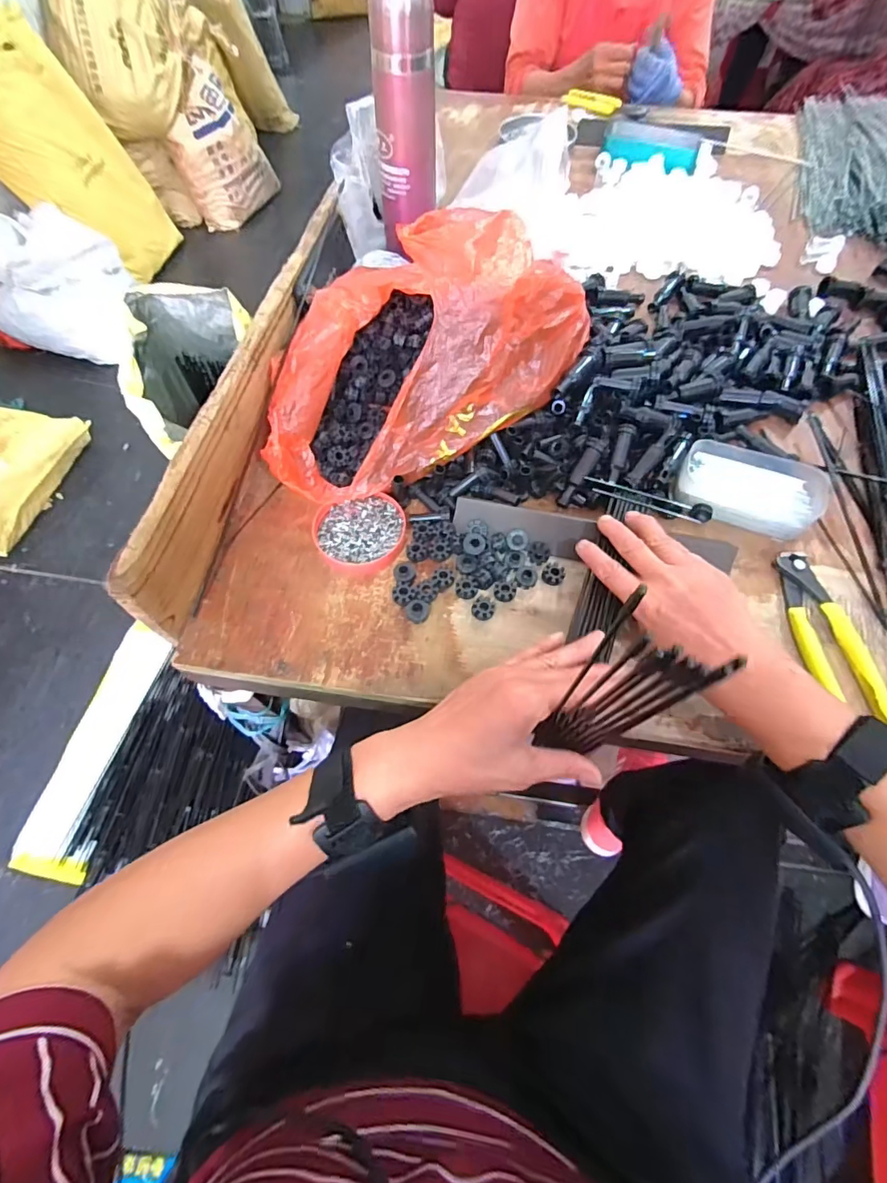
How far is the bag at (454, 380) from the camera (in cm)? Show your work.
Opposite edges: (275, 478), (560, 266)
Actual span ≈ 31.3 cm
Apparent span = √((560 - 275)² + (478 - 266)²) = 355 px
Focal length ≈ 480 px
Depth = focal length · actual span / apparent span = 480 · 31.3 / 355 = 42.3 cm
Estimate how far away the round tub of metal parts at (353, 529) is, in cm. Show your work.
Opposite edges: (312, 532), (406, 532)
Actual span ≈ 8.5 cm
Apparent span = 406 - 312 = 94 px
Depth = focal length · actual span / apparent span = 480 · 8.5 / 94 = 43.4 cm
